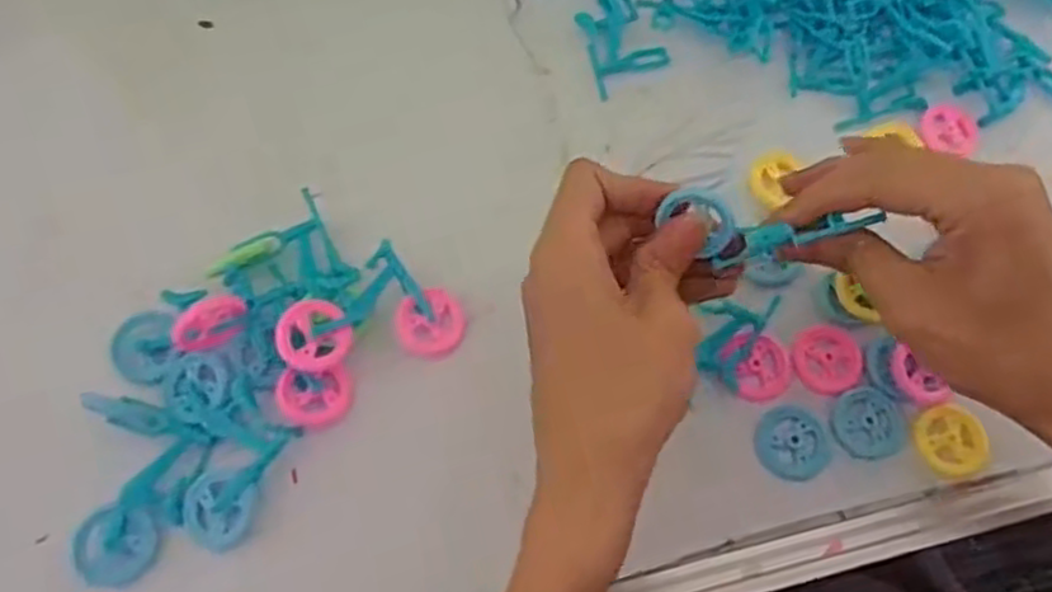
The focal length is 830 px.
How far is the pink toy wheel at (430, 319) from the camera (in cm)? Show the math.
Edges: (394, 324), (466, 324)
True size ~ 3.1 cm
Size in pixels = 466 - 394 = 72 px
Depth = focal length * true size / size in pixels = 830 * 3.1 / 72 = 35.7 cm
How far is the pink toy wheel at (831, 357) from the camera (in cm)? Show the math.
Edges: (791, 361), (863, 361)
True size ~ 3.1 cm
Size in pixels = 863 - 791 = 72 px
Depth = focal length * true size / size in pixels = 830 * 3.1 / 72 = 35.7 cm
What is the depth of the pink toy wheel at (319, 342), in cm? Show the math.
Edges: (274, 337), (353, 337)
True size ~ 3.3 cm
Size in pixels = 353 - 274 = 79 px
Depth = focal length * true size / size in pixels = 830 * 3.3 / 79 = 34.7 cm
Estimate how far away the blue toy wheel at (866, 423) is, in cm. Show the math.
Edges: (866, 385), (866, 461)
True size ~ 3.2 cm
Size in pixels = 461 - 385 = 76 px
Depth = focal length * true size / size in pixels = 830 * 3.2 / 76 = 34.9 cm
